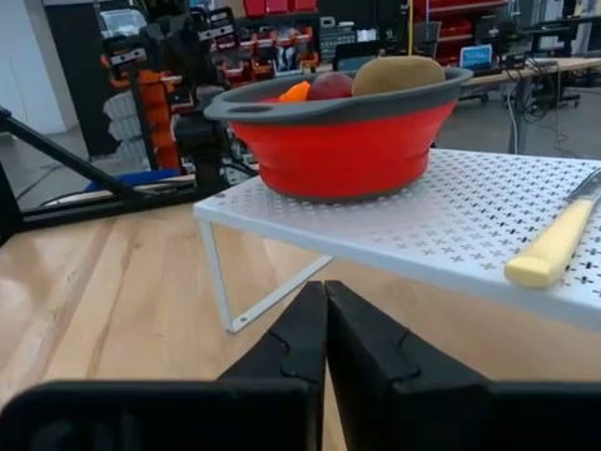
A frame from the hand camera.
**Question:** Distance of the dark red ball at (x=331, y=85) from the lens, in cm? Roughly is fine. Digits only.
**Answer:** 34

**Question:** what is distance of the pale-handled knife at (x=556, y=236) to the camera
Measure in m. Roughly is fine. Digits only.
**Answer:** 0.20

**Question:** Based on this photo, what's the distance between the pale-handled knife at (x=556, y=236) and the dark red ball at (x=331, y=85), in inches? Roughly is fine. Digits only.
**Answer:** 8

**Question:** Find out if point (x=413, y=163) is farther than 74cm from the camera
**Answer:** No

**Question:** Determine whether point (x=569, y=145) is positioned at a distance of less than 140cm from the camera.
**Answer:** No

